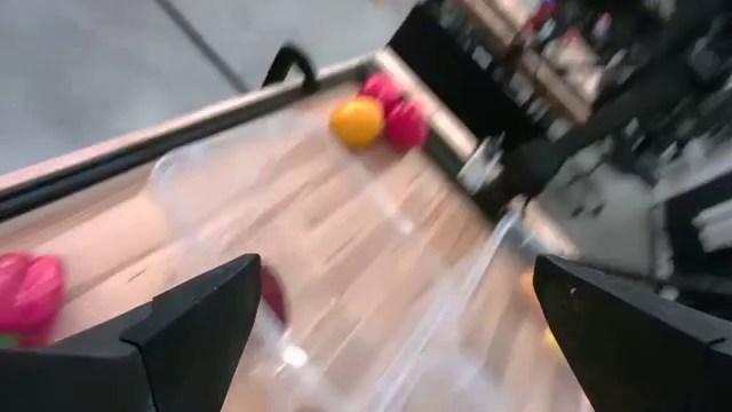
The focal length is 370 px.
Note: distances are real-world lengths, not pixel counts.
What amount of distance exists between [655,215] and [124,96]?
4675mm

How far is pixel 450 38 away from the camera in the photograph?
1570mm

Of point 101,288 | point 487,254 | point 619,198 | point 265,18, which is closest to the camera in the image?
point 101,288

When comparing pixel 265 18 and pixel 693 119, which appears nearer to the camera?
pixel 693 119

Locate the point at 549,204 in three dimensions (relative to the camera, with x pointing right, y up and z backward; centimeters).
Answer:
(135.7, 3.7, -276.1)

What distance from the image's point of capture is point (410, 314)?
527mm

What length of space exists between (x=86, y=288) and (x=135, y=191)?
116 mm

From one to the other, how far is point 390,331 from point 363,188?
22.9 centimetres

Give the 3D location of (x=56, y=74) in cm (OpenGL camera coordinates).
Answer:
(-113.6, 48.9, -133.5)

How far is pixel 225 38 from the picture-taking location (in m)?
1.911

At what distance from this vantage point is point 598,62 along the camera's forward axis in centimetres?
186.0

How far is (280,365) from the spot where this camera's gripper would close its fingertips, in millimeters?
346

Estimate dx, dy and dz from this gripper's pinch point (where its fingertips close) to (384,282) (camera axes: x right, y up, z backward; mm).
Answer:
(14, -86, -423)

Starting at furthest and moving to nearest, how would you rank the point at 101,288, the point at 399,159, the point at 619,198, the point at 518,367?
the point at 619,198 > the point at 399,159 > the point at 518,367 > the point at 101,288

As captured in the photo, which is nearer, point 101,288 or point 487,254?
point 101,288

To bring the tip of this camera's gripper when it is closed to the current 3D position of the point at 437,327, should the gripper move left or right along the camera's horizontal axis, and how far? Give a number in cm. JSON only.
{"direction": "right", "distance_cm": 5.5}

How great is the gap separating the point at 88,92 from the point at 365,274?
56.70 inches

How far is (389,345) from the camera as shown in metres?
0.484

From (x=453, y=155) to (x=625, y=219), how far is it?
11.296 ft

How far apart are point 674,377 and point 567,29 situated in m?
1.656

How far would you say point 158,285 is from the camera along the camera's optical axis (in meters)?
0.378

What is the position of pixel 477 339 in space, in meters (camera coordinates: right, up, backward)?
(0.168, -0.200, -0.568)

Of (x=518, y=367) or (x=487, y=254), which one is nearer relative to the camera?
(x=487, y=254)

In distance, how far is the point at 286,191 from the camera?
1.709 feet

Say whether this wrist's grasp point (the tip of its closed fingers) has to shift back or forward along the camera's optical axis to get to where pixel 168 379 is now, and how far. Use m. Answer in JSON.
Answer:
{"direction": "back", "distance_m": 0.044}

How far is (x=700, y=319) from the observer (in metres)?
0.067

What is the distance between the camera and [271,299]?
368 millimetres
